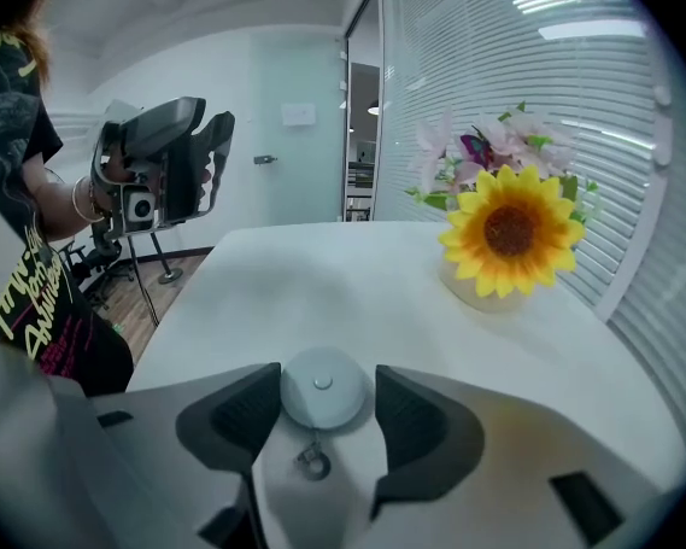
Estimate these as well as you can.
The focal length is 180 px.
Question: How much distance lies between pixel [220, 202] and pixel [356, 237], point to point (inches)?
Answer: Just about 78.0 inches.

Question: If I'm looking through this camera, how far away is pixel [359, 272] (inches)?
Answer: 8.7 inches.

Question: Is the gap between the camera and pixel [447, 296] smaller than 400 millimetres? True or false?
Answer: True.

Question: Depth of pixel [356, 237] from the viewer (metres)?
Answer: 0.319 metres from the camera.

